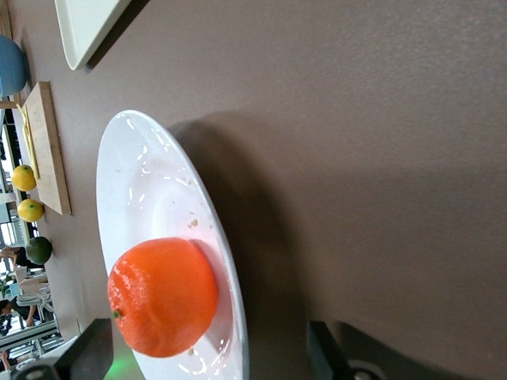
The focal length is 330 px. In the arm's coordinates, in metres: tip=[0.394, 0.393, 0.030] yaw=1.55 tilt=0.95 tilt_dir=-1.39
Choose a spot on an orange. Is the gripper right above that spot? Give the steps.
Orange: at (161, 297)
Going straight down, the gripper lands at: (269, 302)
Gap right in the picture ~ -0.036 m
Gap up in the picture ~ 0.004 m
Picture right, in the arm's axes = (cos(yaw), sin(yaw)) = (cos(1.55), sin(1.55)) = (0.021, 1.000)
Picture up, in the arm's axes = (-sin(yaw), cos(yaw)) = (-1.000, 0.021)
Move = gap right * picture right + gap up * picture up = -0.036 * (0.021, 1.000) + 0.004 * (-1.000, 0.021) = (-0.005, -0.036) m
New position = tip + move = (0.394, 0.393) + (-0.005, -0.036) = (0.389, 0.357) m
Length of the move = sqrt((-0.005)**2 + (-0.036)**2) = 0.036 m
Lined up (within 0.02 m)? 0.036 >= 0.02, so no
